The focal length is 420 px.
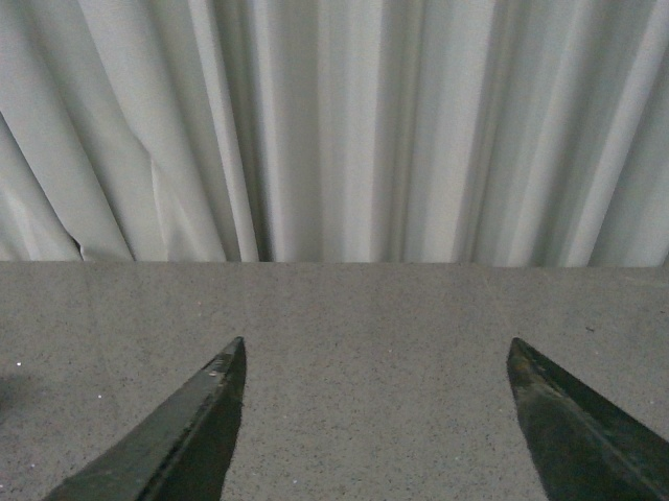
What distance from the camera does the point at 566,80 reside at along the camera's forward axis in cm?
53.0

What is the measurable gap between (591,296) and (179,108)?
637 millimetres

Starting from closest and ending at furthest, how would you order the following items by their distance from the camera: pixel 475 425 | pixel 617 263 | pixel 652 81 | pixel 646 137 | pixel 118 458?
pixel 118 458, pixel 475 425, pixel 652 81, pixel 646 137, pixel 617 263

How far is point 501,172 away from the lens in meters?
0.650

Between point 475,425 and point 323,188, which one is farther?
point 323,188

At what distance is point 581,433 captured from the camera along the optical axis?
0.239 ft

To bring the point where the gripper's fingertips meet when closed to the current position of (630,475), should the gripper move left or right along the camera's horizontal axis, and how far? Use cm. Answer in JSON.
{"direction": "right", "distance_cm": 3.7}

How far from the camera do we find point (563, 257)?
0.691 m

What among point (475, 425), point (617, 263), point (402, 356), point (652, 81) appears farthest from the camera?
point (617, 263)

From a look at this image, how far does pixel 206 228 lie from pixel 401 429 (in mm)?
426

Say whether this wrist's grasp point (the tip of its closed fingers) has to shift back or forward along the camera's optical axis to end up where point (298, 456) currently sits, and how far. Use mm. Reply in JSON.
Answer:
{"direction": "forward", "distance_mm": 282}

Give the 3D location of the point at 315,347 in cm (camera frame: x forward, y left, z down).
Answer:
(50.9, 2.4, 11.2)

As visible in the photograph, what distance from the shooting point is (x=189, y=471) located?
0.224ft

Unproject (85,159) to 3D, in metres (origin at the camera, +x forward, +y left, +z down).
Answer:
(0.586, 0.354, -0.137)

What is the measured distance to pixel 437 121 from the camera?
59.2cm

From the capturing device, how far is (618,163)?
1.922 feet

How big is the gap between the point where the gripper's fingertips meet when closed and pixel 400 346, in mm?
423

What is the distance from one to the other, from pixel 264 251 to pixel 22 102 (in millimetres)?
381

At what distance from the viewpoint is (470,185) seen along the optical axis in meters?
0.620

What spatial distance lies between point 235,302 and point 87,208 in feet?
0.878

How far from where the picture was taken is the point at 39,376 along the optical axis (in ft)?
1.543

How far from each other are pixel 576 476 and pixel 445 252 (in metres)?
0.628

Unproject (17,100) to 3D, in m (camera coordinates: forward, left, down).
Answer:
(0.511, 0.394, -0.192)

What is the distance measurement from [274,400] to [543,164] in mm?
486

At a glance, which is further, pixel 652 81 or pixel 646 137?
pixel 646 137

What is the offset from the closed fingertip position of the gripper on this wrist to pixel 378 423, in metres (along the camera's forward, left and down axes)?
(0.312, -0.036, 0.145)
